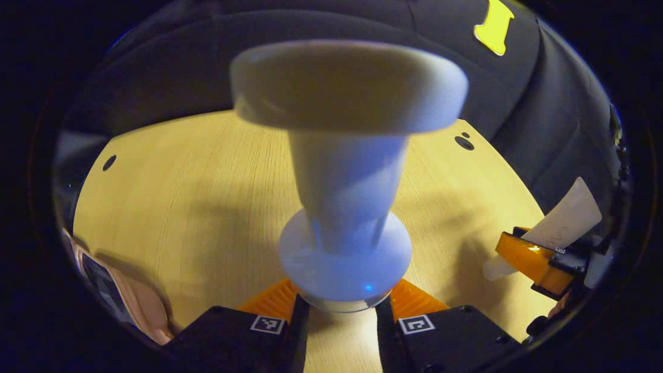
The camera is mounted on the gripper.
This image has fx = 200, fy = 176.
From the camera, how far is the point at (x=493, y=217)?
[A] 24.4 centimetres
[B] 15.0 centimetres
[A] 24.4 centimetres
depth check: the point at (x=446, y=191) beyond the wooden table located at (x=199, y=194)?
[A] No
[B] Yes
[B] Yes
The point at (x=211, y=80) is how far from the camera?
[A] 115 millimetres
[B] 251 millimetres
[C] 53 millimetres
[B] 251 millimetres
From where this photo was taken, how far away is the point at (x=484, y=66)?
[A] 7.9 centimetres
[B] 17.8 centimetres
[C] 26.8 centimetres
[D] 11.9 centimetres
[C] 26.8 centimetres
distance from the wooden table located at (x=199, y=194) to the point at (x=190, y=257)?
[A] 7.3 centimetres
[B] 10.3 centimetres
[B] 10.3 centimetres
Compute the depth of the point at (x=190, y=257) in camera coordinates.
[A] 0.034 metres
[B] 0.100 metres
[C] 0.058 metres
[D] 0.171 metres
[D] 0.171 metres
